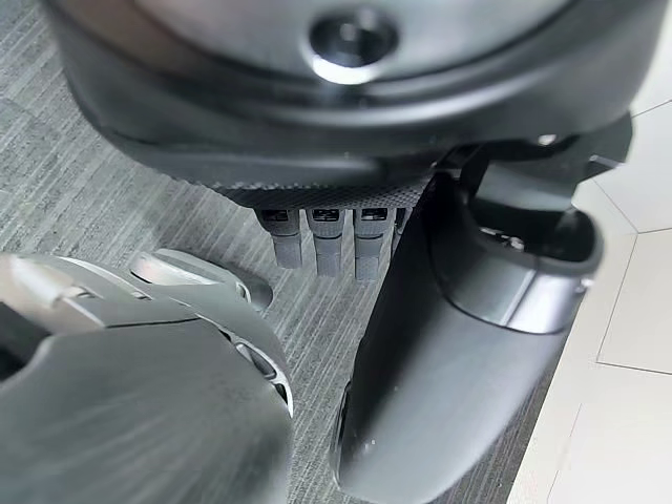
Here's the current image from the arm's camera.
[request] ok so the surface at <302, 481> and the surface at <465, 328>, which one is further away from the camera in this shot
Use a full sentence.
[reply] Comparing how far the surface at <302, 481> and the surface at <465, 328> are from the camera, the farther is the surface at <302, 481>.
[request] ok so the surface at <339, 395> and the surface at <189, 399>, which one is further away from the camera in this shot
Use a full sentence.
[reply] Comparing how far the surface at <339, 395> and the surface at <189, 399> are from the camera, the farther is the surface at <339, 395>.
[request] ok so the surface at <355, 343> and the surface at <564, 444>, which one is further away from the camera in this shot
Use a full sentence.
[reply] Comparing how far the surface at <355, 343> and the surface at <564, 444> are from the camera, the farther is the surface at <564, 444>.
